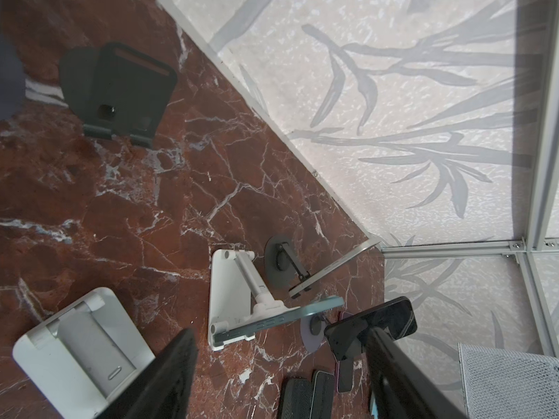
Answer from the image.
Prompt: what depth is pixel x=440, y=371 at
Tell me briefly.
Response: 65.6cm.

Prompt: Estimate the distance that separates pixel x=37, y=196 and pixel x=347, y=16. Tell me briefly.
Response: Approximately 38.6cm.

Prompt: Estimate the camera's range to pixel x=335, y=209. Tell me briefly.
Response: Estimated at 59.3cm.

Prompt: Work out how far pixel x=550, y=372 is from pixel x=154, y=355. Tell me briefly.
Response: ~78.4cm

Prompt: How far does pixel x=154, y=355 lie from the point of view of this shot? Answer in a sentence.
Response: It's about 24.1cm away.

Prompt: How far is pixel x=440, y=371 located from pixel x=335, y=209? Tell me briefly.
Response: Estimated: 53.2cm.

